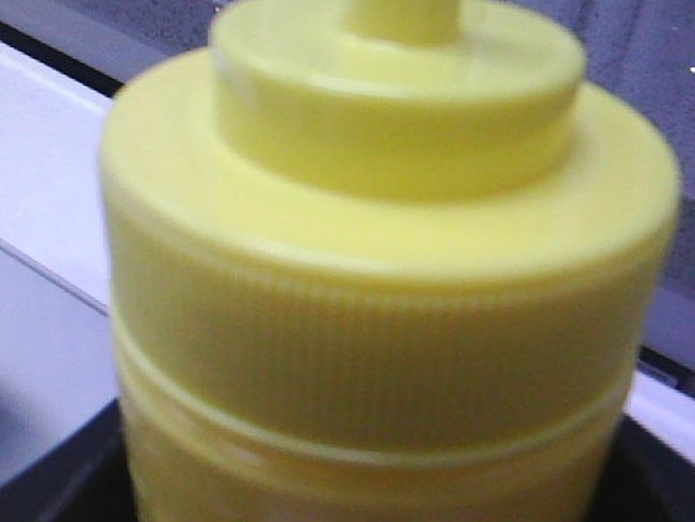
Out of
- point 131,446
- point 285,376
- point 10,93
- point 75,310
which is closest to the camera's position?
point 285,376

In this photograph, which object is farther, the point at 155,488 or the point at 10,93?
the point at 10,93

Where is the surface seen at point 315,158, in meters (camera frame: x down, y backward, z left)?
(-0.009, -0.062, 0.003)

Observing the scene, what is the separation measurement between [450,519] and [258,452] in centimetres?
1.9

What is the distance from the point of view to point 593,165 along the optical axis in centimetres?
7.1

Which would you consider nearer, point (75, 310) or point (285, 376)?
point (285, 376)

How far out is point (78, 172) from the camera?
1.295 ft

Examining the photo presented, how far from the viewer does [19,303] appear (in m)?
0.262

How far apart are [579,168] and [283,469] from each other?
0.134 feet

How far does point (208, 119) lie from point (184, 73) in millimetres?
12

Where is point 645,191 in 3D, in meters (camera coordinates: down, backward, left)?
(-0.007, -0.072, -0.031)

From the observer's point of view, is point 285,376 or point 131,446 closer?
point 285,376

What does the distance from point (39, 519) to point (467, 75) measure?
0.190 feet

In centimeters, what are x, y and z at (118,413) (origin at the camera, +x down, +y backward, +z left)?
(1.8, -8.7, 2.8)

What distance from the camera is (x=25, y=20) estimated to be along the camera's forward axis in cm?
48.6

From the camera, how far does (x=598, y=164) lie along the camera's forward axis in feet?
0.235

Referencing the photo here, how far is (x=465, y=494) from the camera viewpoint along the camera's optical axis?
67 mm

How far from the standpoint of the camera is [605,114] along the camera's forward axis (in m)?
0.087

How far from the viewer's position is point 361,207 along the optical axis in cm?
6.1

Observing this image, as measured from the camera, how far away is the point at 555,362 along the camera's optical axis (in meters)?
0.063

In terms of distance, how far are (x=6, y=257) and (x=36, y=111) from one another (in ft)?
0.625

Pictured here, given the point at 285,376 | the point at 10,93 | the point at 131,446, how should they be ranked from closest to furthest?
the point at 285,376 < the point at 131,446 < the point at 10,93

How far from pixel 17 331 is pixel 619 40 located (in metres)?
0.376
